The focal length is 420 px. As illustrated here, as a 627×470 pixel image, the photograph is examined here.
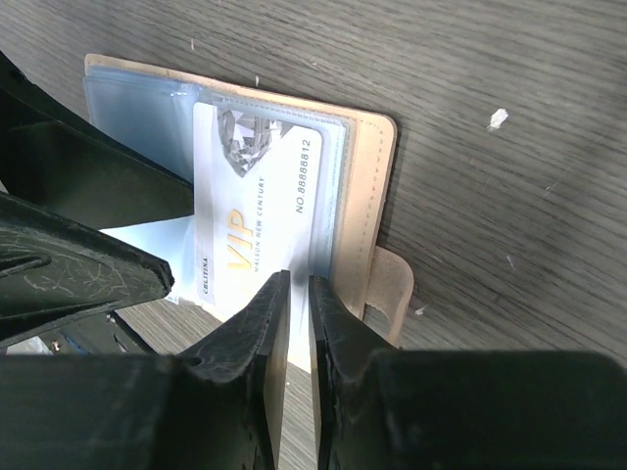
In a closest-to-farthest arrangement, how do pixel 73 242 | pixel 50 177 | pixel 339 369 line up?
pixel 339 369
pixel 73 242
pixel 50 177

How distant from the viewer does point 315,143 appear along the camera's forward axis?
0.132 meters

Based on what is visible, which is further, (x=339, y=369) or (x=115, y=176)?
(x=115, y=176)

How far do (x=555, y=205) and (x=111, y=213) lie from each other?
0.158 m

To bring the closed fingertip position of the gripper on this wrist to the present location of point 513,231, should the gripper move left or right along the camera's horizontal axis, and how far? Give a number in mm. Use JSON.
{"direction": "right", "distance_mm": 59}

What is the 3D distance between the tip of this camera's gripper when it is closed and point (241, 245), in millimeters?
28

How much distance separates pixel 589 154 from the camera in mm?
98

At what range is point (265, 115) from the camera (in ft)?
0.459

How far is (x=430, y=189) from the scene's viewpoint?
122 mm

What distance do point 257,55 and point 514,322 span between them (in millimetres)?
117

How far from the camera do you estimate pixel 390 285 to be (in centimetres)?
13.7

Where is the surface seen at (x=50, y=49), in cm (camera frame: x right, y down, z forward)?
(-14.0, -9.9, 22.0)

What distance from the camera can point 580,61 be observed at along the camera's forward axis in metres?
0.094

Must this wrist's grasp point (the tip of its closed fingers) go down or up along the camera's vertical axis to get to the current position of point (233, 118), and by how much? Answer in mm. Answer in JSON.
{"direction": "up", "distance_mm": 58}

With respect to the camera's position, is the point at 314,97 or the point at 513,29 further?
the point at 314,97

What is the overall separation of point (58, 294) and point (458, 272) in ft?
0.404

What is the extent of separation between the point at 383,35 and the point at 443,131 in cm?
3.1

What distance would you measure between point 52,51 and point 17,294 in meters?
0.154

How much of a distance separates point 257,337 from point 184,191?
3.79 inches

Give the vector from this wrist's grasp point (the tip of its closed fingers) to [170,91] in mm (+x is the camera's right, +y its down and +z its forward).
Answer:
(-49, -73, 13)

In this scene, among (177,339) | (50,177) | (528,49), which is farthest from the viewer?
(177,339)

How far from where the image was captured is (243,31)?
5.67 inches

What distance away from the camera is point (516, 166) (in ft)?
0.352

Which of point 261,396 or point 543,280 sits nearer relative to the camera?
point 261,396

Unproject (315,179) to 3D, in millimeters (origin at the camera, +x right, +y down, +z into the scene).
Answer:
(1, -18, 135)

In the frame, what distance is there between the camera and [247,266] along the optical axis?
0.537 ft

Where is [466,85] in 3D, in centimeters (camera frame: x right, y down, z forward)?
(3.9, -3.8, 10.9)
